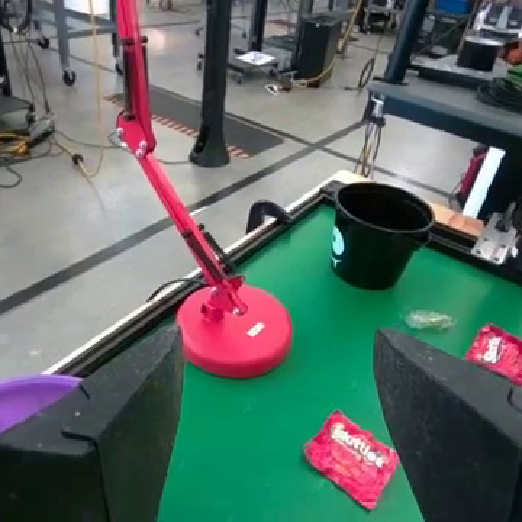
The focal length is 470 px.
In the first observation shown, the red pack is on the right.
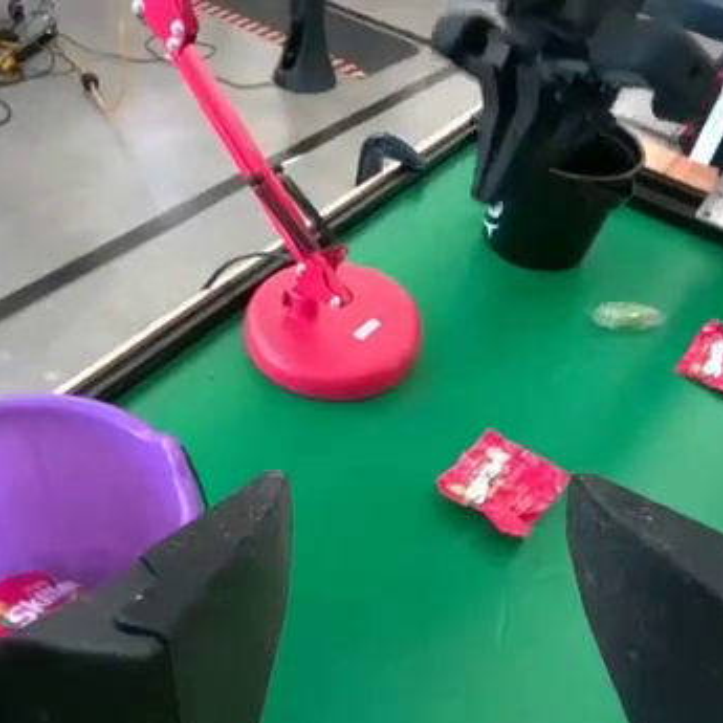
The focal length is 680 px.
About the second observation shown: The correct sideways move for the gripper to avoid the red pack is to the right.
